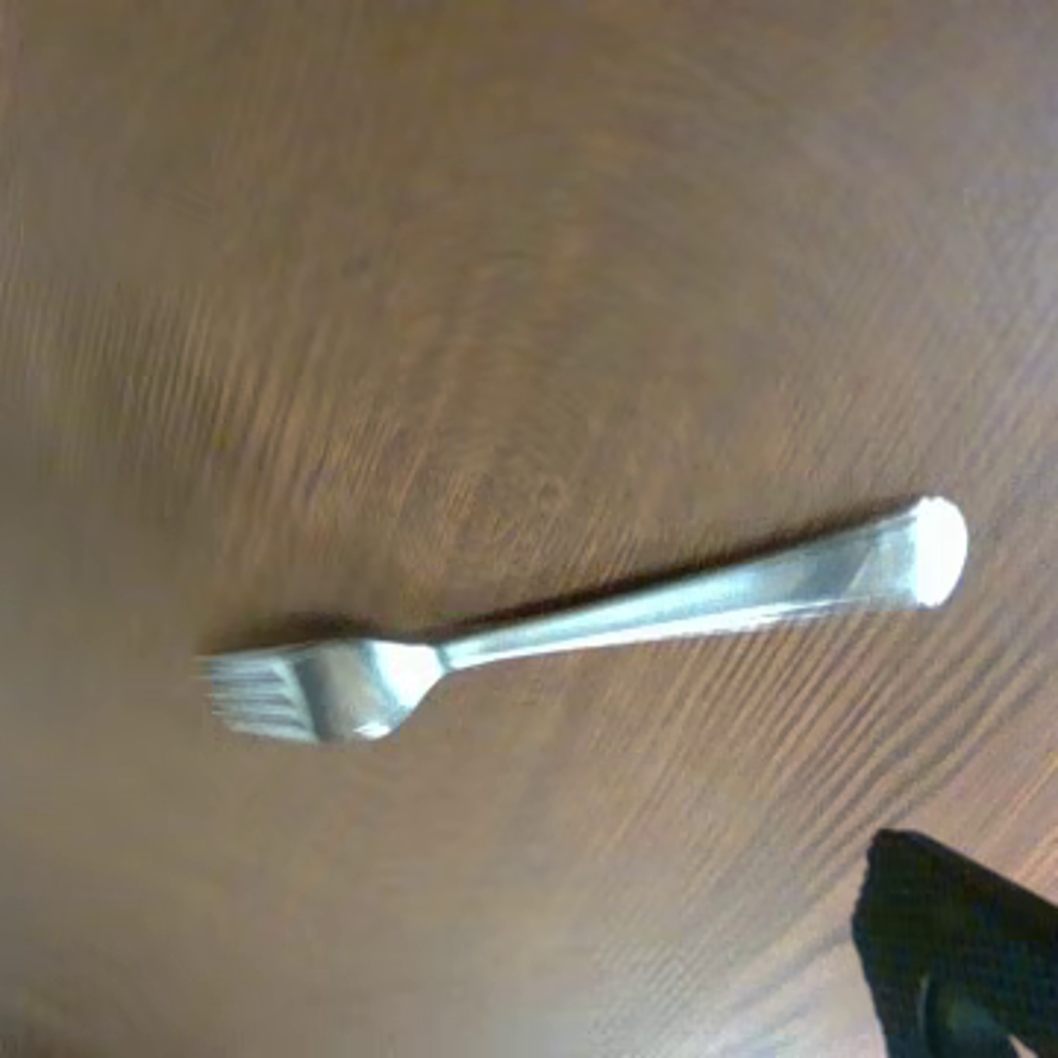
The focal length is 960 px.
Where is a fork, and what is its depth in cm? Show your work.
Position in the image: (318, 692)
Edges: (218, 714), (964, 549)
Size in the image = √((964 − 218)² + (714 − 549)²) = 764 px
Physical size ≈ 18.9 cm
Depth = focal length × physical size ÷ size in the image = 960 × 18.9 ÷ 764 = 23.7 cm
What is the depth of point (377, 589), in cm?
24.2
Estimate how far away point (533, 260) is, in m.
0.208
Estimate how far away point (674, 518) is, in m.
0.217
